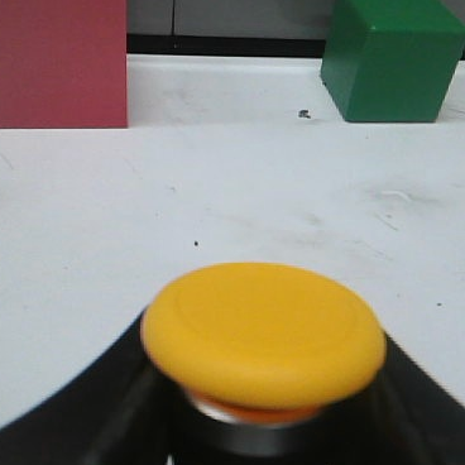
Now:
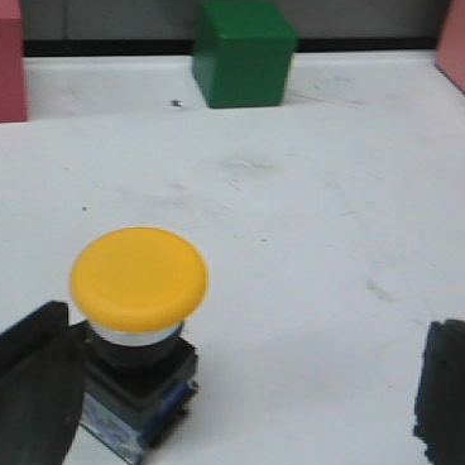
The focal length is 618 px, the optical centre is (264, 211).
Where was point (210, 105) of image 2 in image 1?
[347, 118]
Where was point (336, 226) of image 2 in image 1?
out of view
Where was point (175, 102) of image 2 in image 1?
[303, 113]
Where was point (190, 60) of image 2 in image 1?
[319, 63]
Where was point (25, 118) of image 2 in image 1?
[125, 123]
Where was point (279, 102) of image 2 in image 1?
[435, 119]
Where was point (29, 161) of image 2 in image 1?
[127, 177]
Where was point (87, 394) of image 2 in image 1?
out of view
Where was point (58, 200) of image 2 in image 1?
[162, 230]
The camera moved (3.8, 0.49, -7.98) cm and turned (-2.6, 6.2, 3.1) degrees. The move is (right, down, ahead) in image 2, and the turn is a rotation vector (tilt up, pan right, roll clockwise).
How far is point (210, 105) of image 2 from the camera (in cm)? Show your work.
Match in image 1: (347, 118)
Lens distortion: small
Without the rotation = (347, 118) rotated by (2.6, -6.2, -3.1) degrees = (274, 87)
Disparity in x = 274 − 210 = 64 px
Pixels from centre = 274 − 264 = 10 px
Depth = (focal length × move right − pixels from centre × move ahead) / disparity = (618 × 3.8 − 10 × (-7.98)) / 64 = (2348.4 − (-79.8)) / 64 = 2428.2 / 64 = 37.9 cm
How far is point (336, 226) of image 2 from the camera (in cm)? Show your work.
Match in image 1: out of view, so can't triangulate
Estimated depth ≈ 31.7 cm
